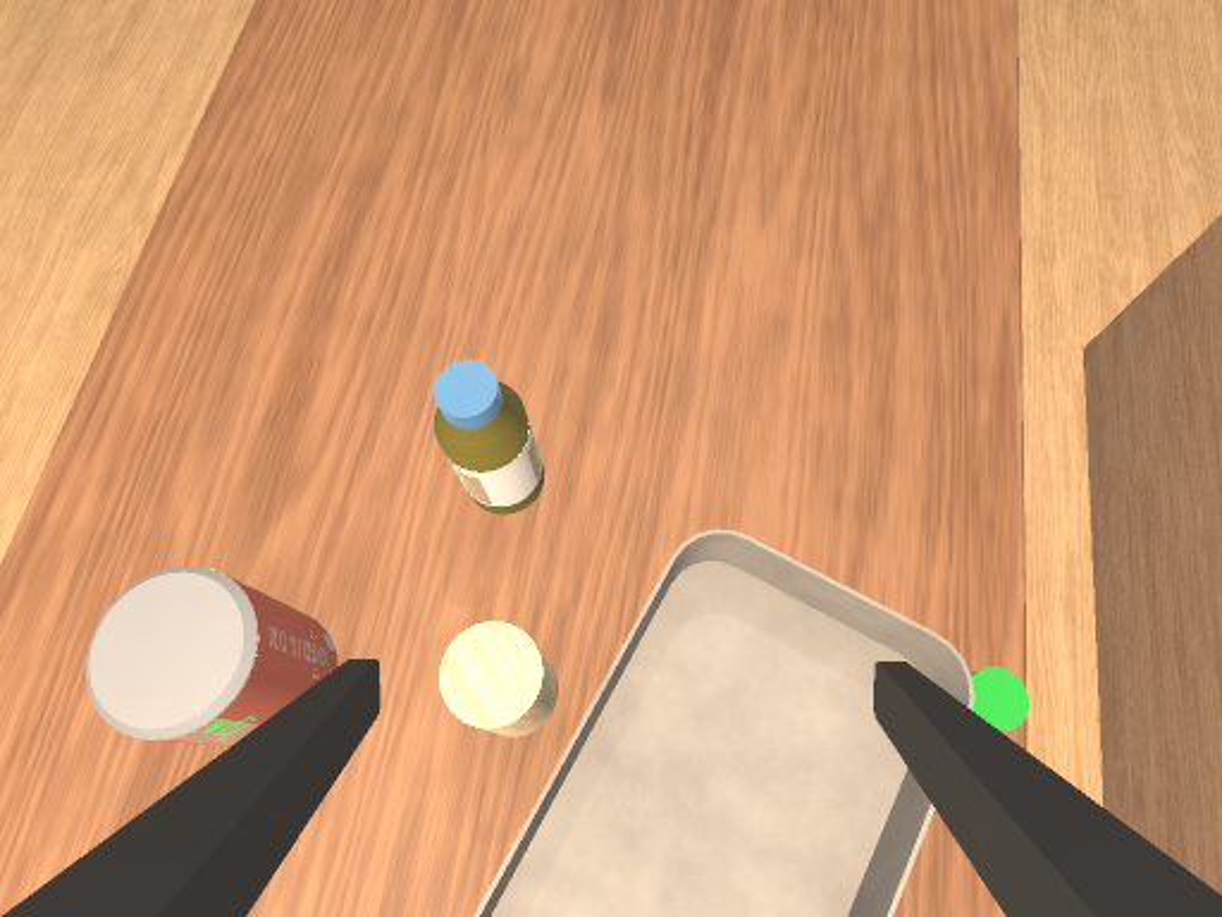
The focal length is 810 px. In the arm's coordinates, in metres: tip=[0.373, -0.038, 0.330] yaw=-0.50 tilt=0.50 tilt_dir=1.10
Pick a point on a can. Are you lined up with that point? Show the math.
Can: at (201, 657)
Where the gripper would land: (635, 746)
Error right in the image: about -0.183 m
Error up in the image: about 0.031 m
Image right, in the arm's axes = (cos(yaw), sin(yaw)) = (cos(-0.50), sin(-0.50)) = (0.878, -0.479)
Image up, in the arm's axes = (-sin(yaw), cos(yaw)) = (0.479, 0.878)
Move = error right * image right + error up * image up = -0.183 * (0.878, -0.479) + 0.031 * (0.479, 0.878) = (-0.146, 0.115) m
Target = tip + move = (0.373, -0.038) + (-0.146, 0.115) = (0.227, 0.077) m
Length of the move = sqrt((-0.146)^2 + 0.115^2) = 0.186 m
Lined up (within 0.02 m)? 0.186 >= 0.02, so no
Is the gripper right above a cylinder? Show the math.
Cylinder: at (497, 679)
Where the gripper would land: (635, 746)
Error right in the image: about -0.062 m
Error up in the image: about 0.026 m
Image right, in the arm's axes = (cos(yaw), sin(yaw)) = (cos(-0.50), sin(-0.50)) = (0.878, -0.479)
Image up, in the arm's axes = (-sin(yaw), cos(yaw)) = (0.479, 0.878)
Move = error right * image right + error up * image up = -0.062 * (0.878, -0.479) + 0.026 * (0.479, 0.878) = (-0.042, 0.053) m
Target = tip + move = (0.373, -0.038) + (-0.042, 0.053) = (0.331, 0.015) m
Length of the move = sqrt((-0.042)^2 + 0.053^2) = 0.068 m
Lined up (within 0.02 m)? 0.068 >= 0.02, so no
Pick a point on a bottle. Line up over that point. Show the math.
Bottle: at (488, 438)
Where the gripper would land: (635, 746)
Error right in the image: about -0.069 m
Error up in the image: about 0.137 m
Image right, in the arm's axes = (cos(yaw), sin(yaw)) = (cos(-0.50), sin(-0.50)) = (0.878, -0.479)
Image up, in the arm's axes = (-sin(yaw), cos(yaw)) = (0.479, 0.878)
Move = error right * image right + error up * image up = -0.069 * (0.878, -0.479) + 0.137 * (0.479, 0.878) = (0.005, 0.153) m
Target = tip + move = (0.373, -0.038) + (0.005, 0.153) = (0.378, 0.115) m
Length of the move = sqrt(0.005^2 + 0.153^2) = 0.153 m
Lined up before the move (within 0.02 m)? 0.153 >= 0.02, so no
